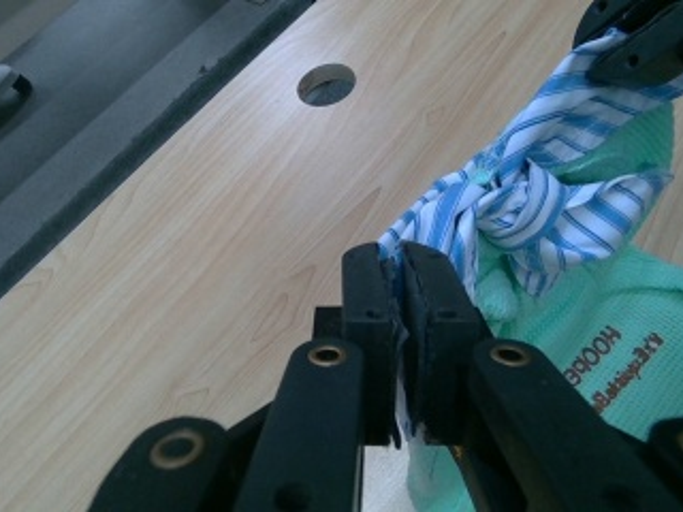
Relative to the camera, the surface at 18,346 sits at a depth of 319 millimetres.
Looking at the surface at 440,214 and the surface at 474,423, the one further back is the surface at 440,214.
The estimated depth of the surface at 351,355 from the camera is 71 millimetres.
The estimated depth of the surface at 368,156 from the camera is 334 millimetres.
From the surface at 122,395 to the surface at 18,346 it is 98 millimetres.
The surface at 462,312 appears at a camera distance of 75 millimetres.
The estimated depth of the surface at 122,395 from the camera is 285 millimetres.
